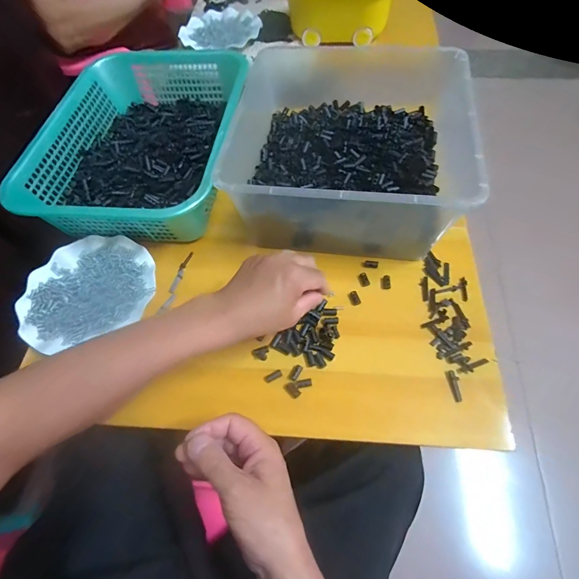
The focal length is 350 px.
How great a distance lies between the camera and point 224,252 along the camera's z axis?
0.523 metres

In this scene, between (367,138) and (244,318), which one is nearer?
(244,318)

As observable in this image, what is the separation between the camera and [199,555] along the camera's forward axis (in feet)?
1.332

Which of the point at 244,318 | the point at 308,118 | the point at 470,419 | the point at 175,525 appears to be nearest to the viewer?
the point at 244,318

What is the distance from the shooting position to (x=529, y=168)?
130.9 centimetres

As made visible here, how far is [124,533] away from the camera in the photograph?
1.326 feet

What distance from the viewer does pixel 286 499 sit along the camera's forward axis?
10.92 inches

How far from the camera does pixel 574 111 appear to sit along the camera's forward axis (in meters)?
1.390

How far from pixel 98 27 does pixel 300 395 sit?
3.082 feet

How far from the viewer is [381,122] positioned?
53.4 centimetres

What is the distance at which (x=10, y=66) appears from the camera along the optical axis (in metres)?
0.694

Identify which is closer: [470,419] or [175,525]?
[470,419]

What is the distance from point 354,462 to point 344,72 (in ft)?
2.419

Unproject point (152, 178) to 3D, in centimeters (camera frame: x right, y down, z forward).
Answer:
(-20.9, -16.9, 52.6)

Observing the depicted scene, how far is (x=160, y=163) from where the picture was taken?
0.549m

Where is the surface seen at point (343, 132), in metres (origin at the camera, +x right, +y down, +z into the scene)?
(0.085, -0.247, 0.544)

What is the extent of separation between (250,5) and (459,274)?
2.916 ft

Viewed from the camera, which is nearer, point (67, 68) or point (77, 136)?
point (77, 136)

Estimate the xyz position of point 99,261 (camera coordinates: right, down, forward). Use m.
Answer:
(-0.275, -0.040, 0.501)

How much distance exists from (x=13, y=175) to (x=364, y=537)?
2.122ft

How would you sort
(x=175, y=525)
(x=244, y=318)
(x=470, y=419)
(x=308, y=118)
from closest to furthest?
1. (x=244, y=318)
2. (x=470, y=419)
3. (x=175, y=525)
4. (x=308, y=118)

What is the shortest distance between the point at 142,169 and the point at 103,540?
1.634ft

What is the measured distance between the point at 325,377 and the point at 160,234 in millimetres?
308
